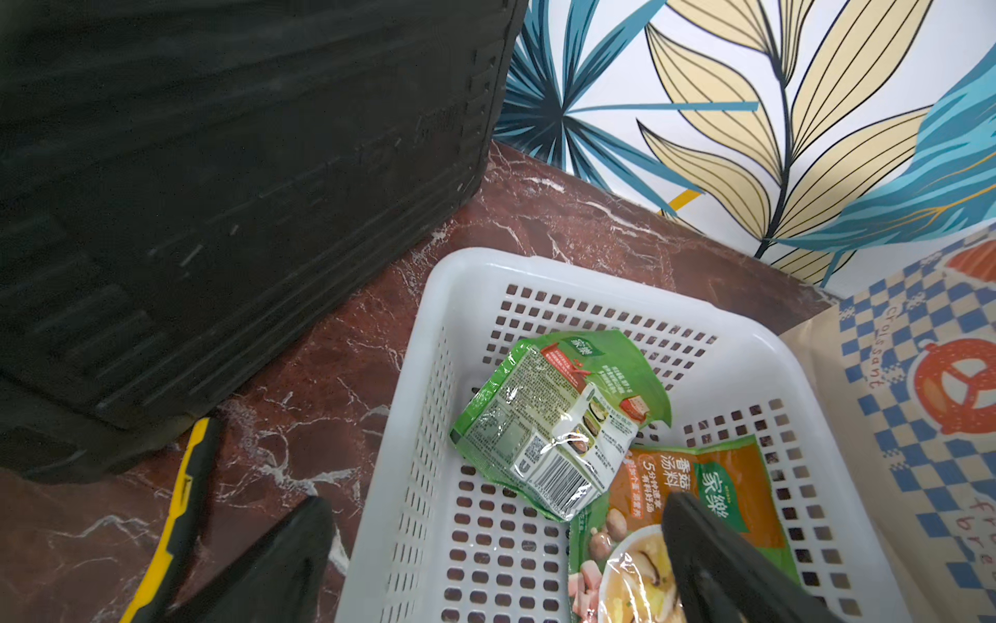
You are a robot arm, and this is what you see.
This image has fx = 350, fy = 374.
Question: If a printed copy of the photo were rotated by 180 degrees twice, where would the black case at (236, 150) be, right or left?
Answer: Left.

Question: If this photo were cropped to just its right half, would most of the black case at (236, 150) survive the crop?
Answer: No.

